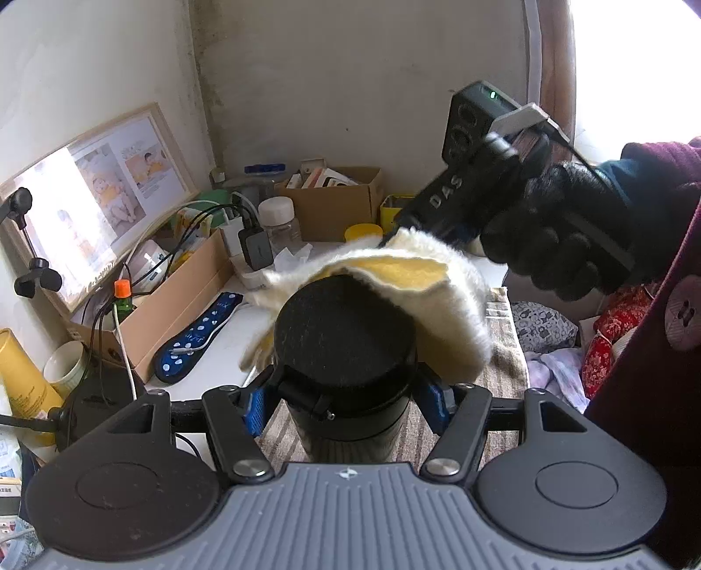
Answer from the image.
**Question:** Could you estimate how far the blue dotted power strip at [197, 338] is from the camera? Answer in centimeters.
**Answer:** About 43.8 cm

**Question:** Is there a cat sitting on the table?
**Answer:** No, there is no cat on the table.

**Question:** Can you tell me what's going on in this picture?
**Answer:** A black gripper is around a dark cylindrical container on a cluttered table, while a person's gloved hand holds another black device near a fluffy white and yellow item.

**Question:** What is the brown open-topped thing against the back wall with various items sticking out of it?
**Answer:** It is a cardboard box.

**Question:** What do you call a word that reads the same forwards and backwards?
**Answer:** It is called a palindrome.

